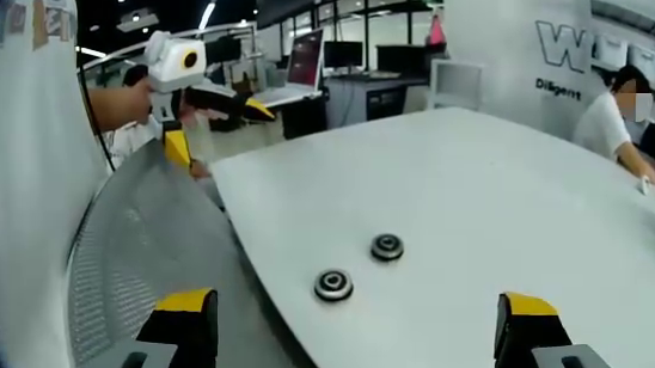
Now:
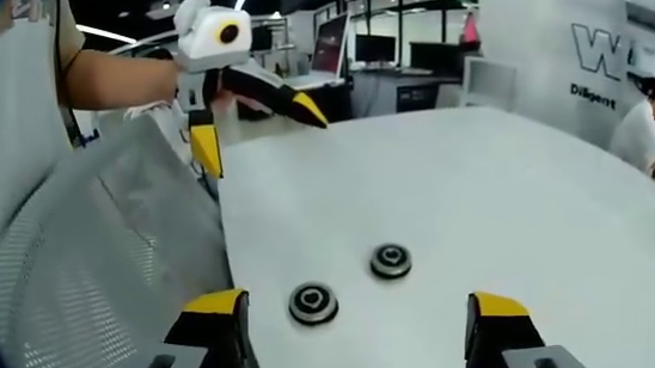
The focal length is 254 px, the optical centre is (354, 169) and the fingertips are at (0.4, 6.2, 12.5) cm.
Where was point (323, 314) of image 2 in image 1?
[342, 293]
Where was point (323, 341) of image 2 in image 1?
[346, 315]
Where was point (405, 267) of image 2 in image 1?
[399, 250]
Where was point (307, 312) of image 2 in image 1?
[330, 291]
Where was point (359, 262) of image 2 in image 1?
[360, 249]
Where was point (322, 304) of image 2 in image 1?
[341, 284]
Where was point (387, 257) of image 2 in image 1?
[384, 244]
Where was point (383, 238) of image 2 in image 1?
[378, 229]
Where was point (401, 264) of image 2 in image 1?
[395, 249]
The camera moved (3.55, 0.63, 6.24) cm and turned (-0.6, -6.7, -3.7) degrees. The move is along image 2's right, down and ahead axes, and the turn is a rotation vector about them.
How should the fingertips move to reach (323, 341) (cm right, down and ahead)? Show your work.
Match in image 1: (346, 315)
Lens distortion: too large to triangulate
Depth: about 17.8 cm
Right of the camera: about -2.7 cm
Down from the camera: about 14.6 cm
Offset = (right, down, depth) - fingertips = (-2.7, 14.6, 17.8) - (0.4, 6.2, 12.5) = (-3.1, 8.4, 5.3) cm
Is that point where the fingertips would close? no
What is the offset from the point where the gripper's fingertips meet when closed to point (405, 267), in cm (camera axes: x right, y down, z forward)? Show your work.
Match in image 1: (399, 250)
Lens distortion: too large to triangulate
Depth: about 23.5 cm
Right of the camera: about 5.1 cm
Down from the camera: about 9.7 cm
Offset = (right, down, depth) - fingertips = (5.1, 9.7, 23.5) - (0.4, 6.2, 12.5) = (4.7, 3.5, 11.0) cm
Is that point where the fingertips would close? no
